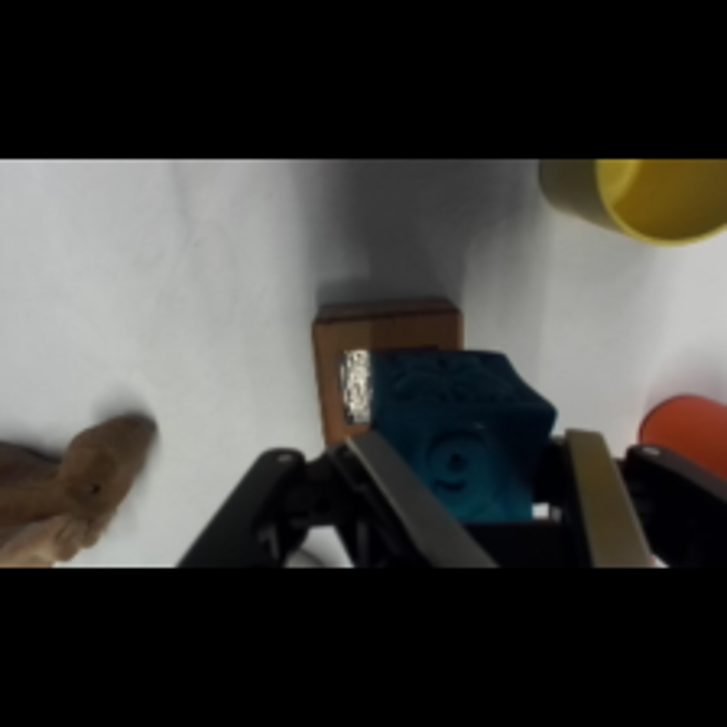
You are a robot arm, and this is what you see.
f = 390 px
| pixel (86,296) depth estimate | 25.4 cm |
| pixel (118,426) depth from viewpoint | 25.7 cm |
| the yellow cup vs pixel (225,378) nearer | The yellow cup |
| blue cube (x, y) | (455,430) |
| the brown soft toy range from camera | 24.8 cm |
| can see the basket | No |
